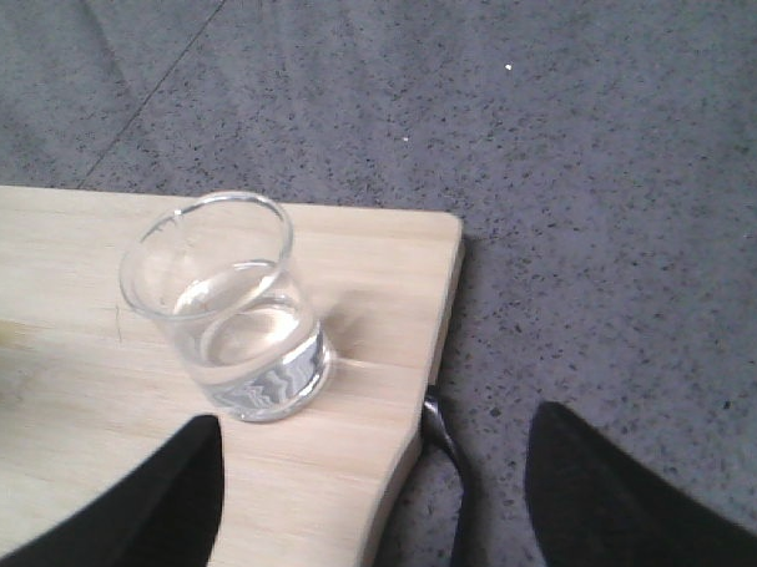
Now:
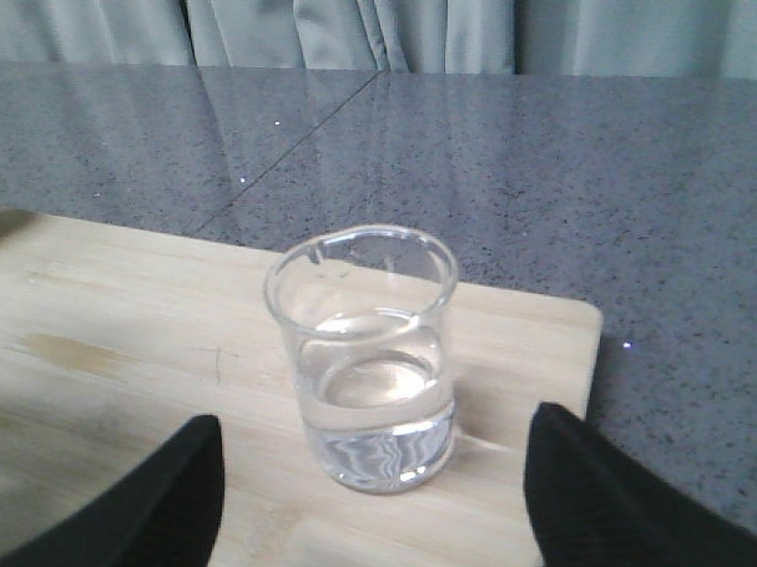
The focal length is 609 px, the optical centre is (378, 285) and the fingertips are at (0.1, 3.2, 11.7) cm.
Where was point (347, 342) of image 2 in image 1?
[212, 311]
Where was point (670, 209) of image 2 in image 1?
[540, 94]
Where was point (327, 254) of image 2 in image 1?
[177, 224]
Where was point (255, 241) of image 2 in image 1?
[145, 179]
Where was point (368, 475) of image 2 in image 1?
[259, 407]
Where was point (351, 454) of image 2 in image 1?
[241, 395]
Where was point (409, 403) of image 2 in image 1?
[286, 341]
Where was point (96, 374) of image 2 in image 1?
[7, 347]
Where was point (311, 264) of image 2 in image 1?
[162, 238]
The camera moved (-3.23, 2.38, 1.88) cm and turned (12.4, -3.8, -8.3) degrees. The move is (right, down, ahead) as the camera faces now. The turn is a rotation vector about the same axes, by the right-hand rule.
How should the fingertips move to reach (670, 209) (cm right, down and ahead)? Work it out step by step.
Same point in image 1: (540, 94)
Lens distortion: small
Corrected for the turn = (540, 94) rotated by (-12.4, 3.8, 8.3) degrees = (593, 256)
Shift in x = 593 - 670 = -77 px
Pixels from centre = 593 - 378 = 215 px
Depth = (focal length * move right - pixels from centre * move ahead) / shift = (609 * (-3.23) - 215 * 1.88) / (-77) = (-1967.07 - 404.2) / (-77) = -2371.27 / (-77) = 30.8 cm
Right of the camera: about 14.6 cm
Down from the camera: about -3.8 cm
From the fingertips = (right, down, depth) - fingertips = (14.6, -3.8, 30.8) - (0.1, 3.2, 11.7) = (14.5, -7.0, 19.1) cm
Between the fingers? no
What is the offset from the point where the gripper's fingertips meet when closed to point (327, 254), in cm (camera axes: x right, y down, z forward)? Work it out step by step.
Same point in image 1: (177, 224)
Lens distortion: small
Corrected for the turn = (177, 224) rotated by (-12.4, 3.8, 8.3) degrees = (223, 331)
Shift in x = 223 - 327 = -104 px
Pixels from centre = 223 - 378 = -155 px
Depth = (focal length * move right - pixels from centre * move ahead) / shift = (609 * (-3.23) - (-155) * 1.88) / (-104) = (-1967.07 - (-291.4)) / (-104) = -1675.67 / (-104) = 16.1 cm
Right of the camera = (x - centre x) * depth / focal length = (327 - 378) * 16.1 / 609 = -1.3 cm
Down from the camera = (y - centre y) * depth / focal length = (254 - 285) * 16.1 / 609 = -0.8 cm
From the fingertips = (right, down, depth) - fingertips = (-1.3, -0.8, 16.1) - (0.1, 3.2, 11.7) = (-1.4, -4.0, 4.4) cm
Between the fingers? no
